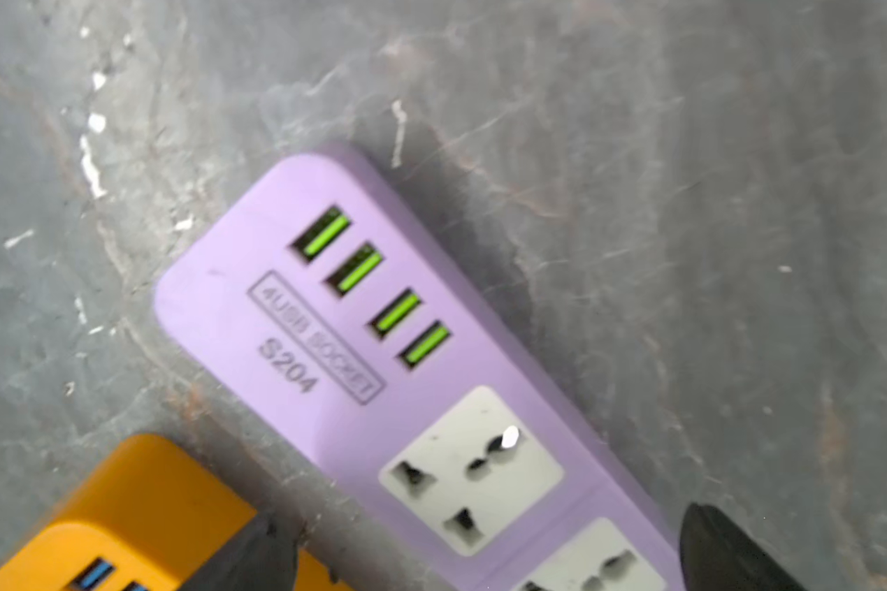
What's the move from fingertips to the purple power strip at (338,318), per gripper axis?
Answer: It needs 3.1 cm to the left, 3.0 cm up and 2.6 cm forward.
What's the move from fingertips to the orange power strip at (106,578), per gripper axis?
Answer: It needs 8.7 cm to the left, 2.4 cm down and 0.6 cm forward.
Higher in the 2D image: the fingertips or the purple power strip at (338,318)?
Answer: The purple power strip at (338,318) is higher in the 2D image.
